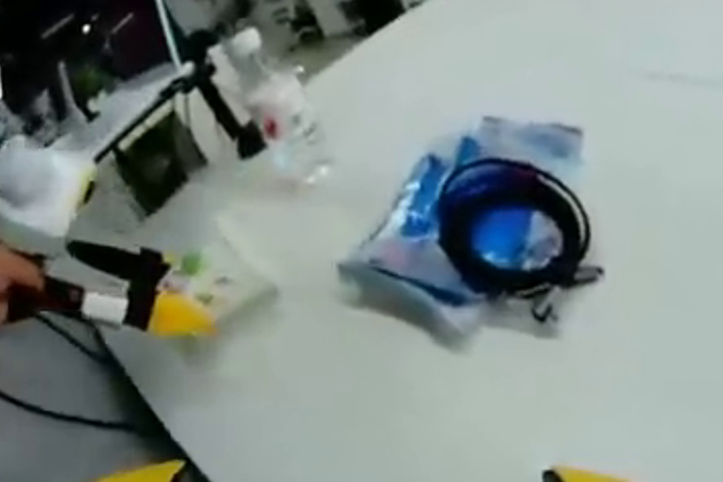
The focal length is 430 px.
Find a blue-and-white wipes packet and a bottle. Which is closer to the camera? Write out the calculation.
Blue-and-white wipes packet: at (403, 275), depth ~ 27.9 cm
Bottle: at (277, 102), depth ~ 39.6 cm
Compare the depths: 27.9 < 39.6
Closer: blue-and-white wipes packet
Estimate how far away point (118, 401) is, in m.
0.348
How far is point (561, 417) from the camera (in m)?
0.199
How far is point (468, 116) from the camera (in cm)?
44.3
